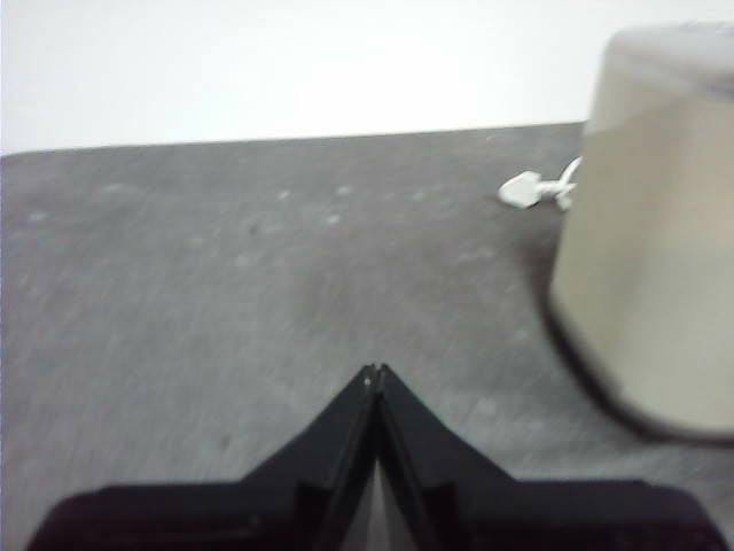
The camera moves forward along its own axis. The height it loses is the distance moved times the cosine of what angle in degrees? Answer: 58°.
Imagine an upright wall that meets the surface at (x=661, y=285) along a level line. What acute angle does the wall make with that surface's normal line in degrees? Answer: 89°.
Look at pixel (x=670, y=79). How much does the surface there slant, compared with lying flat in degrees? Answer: 87°.
